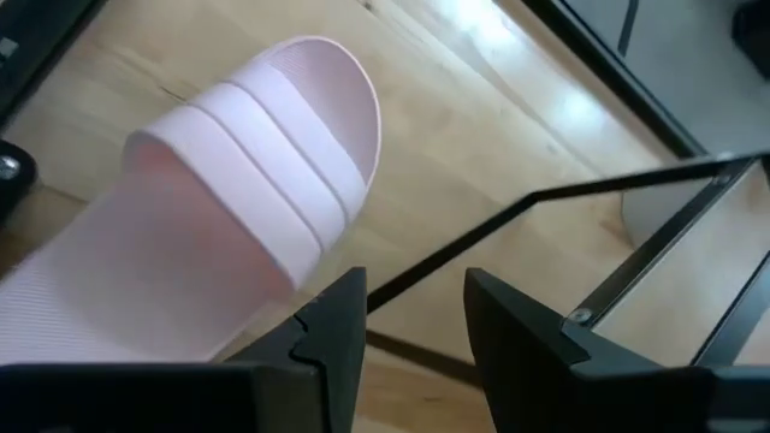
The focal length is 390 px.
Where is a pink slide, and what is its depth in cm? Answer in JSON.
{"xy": [199, 244], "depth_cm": 17.3}
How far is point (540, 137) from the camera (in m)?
0.333
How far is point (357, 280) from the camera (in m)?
0.093
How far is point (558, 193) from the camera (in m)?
0.314
